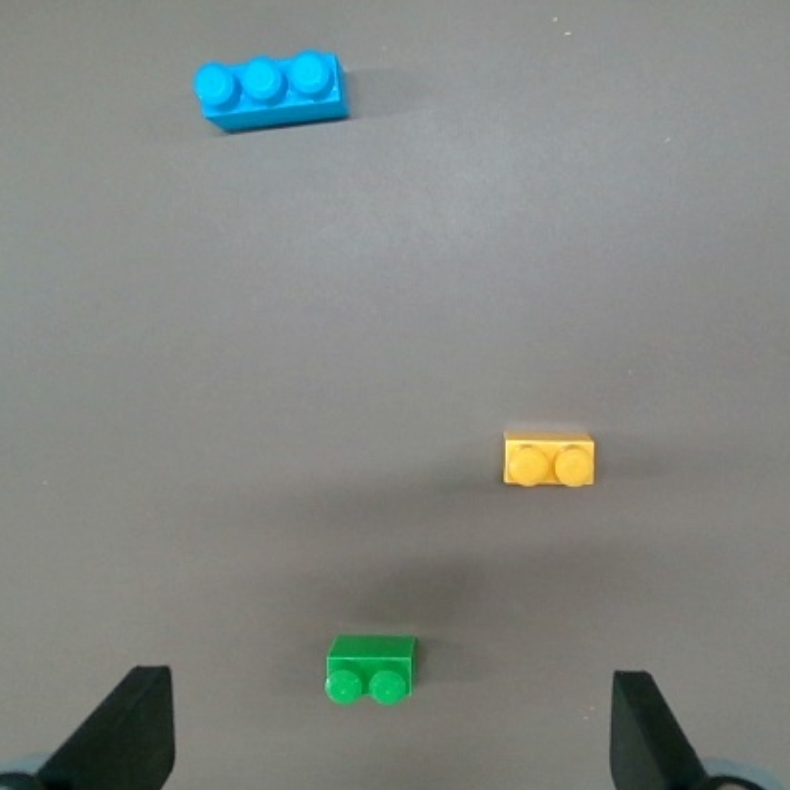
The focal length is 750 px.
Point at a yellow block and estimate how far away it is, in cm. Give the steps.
Location: (537, 456)
Edge pixels: (504, 459), (592, 459)
Size in the image = 592 - 504 = 88 px
True size ≈ 6.1 cm
Distance from the camera = focal length * true size / size in the image = 750 * 6.1 / 88 = 52.0 cm
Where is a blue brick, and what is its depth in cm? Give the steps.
Location: (264, 91)
Edge pixels: (200, 100), (343, 82)
Size in the image = sqrt((343 - 200)^2 + (100 - 82)^2) = 144 px
True size ≈ 9.4 cm
Distance from the camera = focal length * true size / size in the image = 750 * 9.4 / 144 = 49.0 cm
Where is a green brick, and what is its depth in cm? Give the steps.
Location: (373, 666)
Edge pixels: (327, 670), (414, 670)
Size in the image = 414 - 327 = 87 px
True size ≈ 6.3 cm
Distance from the camera = focal length * true size / size in the image = 750 * 6.3 / 87 = 54.3 cm
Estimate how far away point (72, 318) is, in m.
0.556
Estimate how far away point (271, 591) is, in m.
0.580
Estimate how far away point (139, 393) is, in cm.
56.2
